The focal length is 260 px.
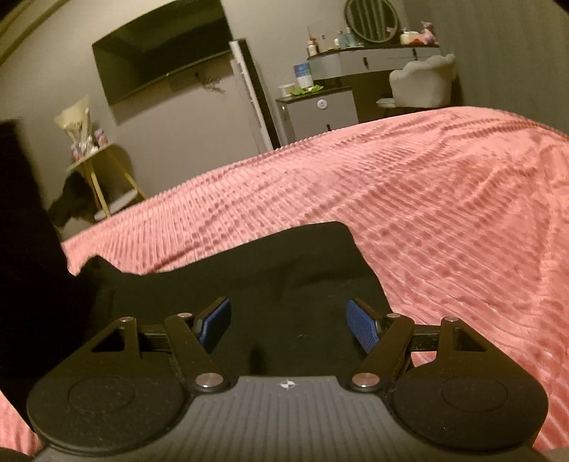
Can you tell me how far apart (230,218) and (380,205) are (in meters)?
0.209

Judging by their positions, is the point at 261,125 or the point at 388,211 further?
the point at 261,125

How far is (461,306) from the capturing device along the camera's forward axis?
0.176 metres

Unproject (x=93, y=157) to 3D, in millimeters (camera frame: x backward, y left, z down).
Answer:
(-1377, 1312, -560)

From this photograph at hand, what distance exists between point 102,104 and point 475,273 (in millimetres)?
2197

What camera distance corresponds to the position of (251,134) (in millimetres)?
1775

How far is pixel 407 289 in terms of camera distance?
20.9 cm

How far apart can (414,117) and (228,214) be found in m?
0.510

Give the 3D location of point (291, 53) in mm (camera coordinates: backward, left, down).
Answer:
(-1440, -24, -1244)

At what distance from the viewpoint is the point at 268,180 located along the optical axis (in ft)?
1.453

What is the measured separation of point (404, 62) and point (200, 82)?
1.351m

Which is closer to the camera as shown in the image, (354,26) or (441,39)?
(441,39)

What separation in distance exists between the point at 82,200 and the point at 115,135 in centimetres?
53.0

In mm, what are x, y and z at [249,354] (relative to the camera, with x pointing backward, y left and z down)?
(-186, 29, 86)

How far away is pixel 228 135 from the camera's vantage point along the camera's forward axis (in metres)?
1.753

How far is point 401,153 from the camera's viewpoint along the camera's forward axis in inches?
16.29

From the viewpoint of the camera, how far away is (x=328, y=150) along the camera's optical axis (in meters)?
0.496

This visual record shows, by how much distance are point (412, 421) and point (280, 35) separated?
1922 millimetres

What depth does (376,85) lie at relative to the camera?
1.364 metres

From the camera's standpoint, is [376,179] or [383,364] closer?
[383,364]

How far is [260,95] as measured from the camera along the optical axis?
1414mm

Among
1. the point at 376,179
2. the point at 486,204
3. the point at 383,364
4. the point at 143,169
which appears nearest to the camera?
the point at 383,364

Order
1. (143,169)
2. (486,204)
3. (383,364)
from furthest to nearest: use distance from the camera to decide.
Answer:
1. (143,169)
2. (486,204)
3. (383,364)
